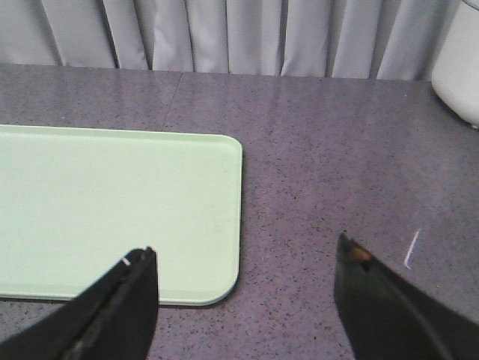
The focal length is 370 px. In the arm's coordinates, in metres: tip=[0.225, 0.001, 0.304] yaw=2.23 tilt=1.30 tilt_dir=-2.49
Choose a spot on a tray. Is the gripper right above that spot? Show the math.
Tray: at (88, 195)
Where the gripper would land: below the image
Error right in the image ~ -0.172 m
Error up in the image ~ 0.251 m
Image right, in the arm's axes = (cos(yaw), sin(yaw)) = (cos(2.23), sin(2.23)) = (-0.612, 0.790)
Image up, in the arm's axes = (-sin(yaw), cos(yaw)) = (-0.790, -0.612)
Move = error right * image right + error up * image up = -0.172 * (-0.612, 0.790) + 0.251 * (-0.790, -0.612) = (-0.093, -0.289) m
Target = tip + move = (0.225, 0.001) + (-0.093, -0.289) = (0.132, -0.288) m
Distance to move = sqrt((-0.093)**2 + (-0.289)**2) = 0.304 m
Lined up (within 0.02 m)? 0.304 >= 0.02, so no
